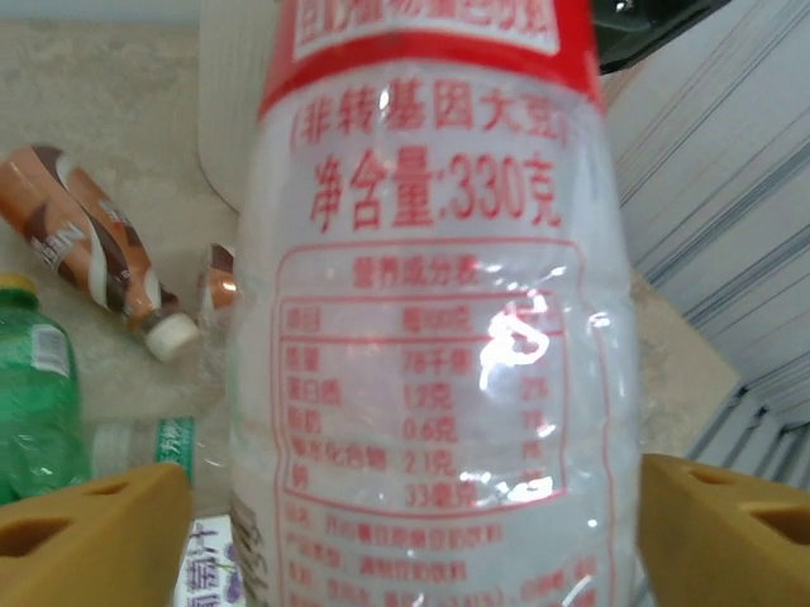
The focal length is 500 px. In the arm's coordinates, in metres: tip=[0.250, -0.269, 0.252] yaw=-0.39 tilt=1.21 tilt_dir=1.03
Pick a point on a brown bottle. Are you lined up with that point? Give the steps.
Brown bottle: pixel (94, 252)
Going straight down, the gripper lands at: (404, 480)
Gap right in the picture ≈ -0.137 m
Gap up in the picture ≈ 0.189 m
Picture right, in the arm's axes = (cos(yaw), sin(yaw)) = (cos(-0.39), sin(-0.39)) = (0.925, -0.380)
Picture up, in the arm's axes = (-sin(yaw), cos(yaw)) = (0.380, 0.925)
Move = gap right × picture right + gap up × picture up = -0.137 × (0.925, -0.380) + 0.189 × (0.380, 0.925) = (-0.055, 0.227) m
Target = tip + move = (0.250, -0.269) + (-0.055, 0.227) = (0.195, -0.042) m
Distance to move = √((-0.055)² + 0.227²) = 0.234 m
Lined up (within 0.02 m)? 0.234 ≥ 0.02, so no
